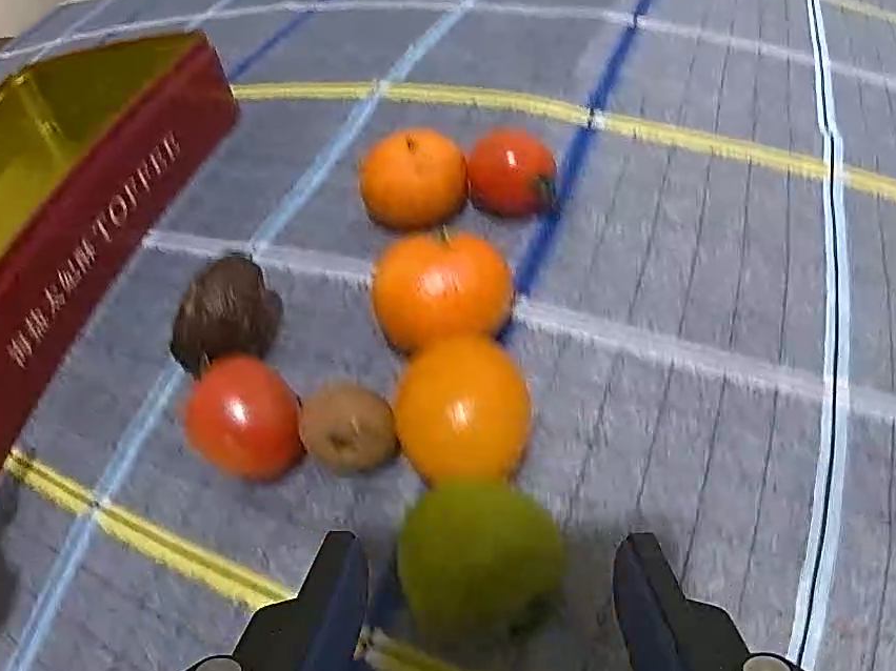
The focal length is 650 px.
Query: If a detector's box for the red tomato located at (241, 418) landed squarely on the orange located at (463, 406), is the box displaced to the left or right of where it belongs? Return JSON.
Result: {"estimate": "right"}
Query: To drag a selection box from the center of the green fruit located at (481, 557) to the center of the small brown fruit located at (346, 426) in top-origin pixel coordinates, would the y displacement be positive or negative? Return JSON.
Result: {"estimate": "negative"}
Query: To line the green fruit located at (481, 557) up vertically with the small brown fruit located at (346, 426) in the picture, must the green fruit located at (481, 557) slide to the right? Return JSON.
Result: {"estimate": "no"}
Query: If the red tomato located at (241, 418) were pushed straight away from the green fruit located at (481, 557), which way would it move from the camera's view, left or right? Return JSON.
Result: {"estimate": "left"}
